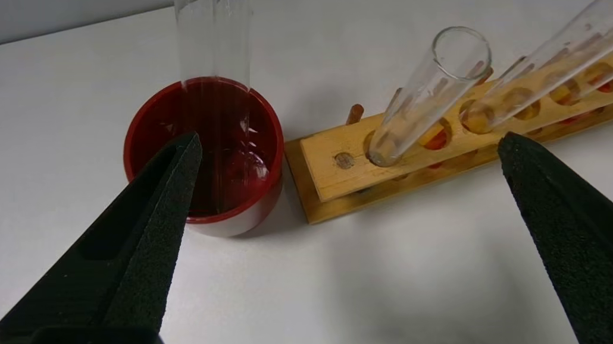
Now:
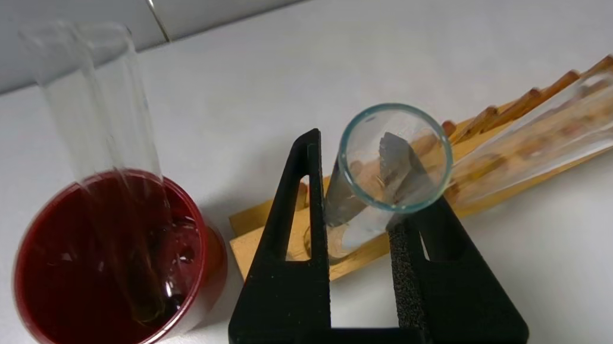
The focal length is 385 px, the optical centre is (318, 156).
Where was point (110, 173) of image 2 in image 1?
[207, 78]
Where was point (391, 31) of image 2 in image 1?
out of view
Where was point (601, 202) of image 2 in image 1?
[612, 161]
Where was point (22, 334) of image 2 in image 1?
hidden
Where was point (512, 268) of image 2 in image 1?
hidden
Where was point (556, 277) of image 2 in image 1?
hidden
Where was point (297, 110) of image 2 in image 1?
[344, 59]
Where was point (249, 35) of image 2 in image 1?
out of view
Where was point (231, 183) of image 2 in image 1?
[284, 118]
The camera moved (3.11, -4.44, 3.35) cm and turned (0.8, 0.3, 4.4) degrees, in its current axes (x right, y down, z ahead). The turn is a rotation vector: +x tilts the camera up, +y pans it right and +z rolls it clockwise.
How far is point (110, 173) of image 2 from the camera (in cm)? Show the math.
In image 1: (207, 78)
Lens distortion: small
Without the rotation = (207, 78) rotated by (-0.8, -0.3, -4.4) degrees = (200, 92)
Shift in x = 200 - 110 = 90 px
Pixels from centre = 200 - 318 = -118 px
Depth = (focal length × move right - pixels from centre × move ahead) / shift = (385 × 3.11 - (-118) × 3.35) / 90 = (1197.35 - (-395.3)) / 90 = 1592.65 / 90 = 17.7 cm
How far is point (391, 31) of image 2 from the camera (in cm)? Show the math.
In image 1: out of view, so can't triangulate
Estimated depth ≈ 33.4 cm
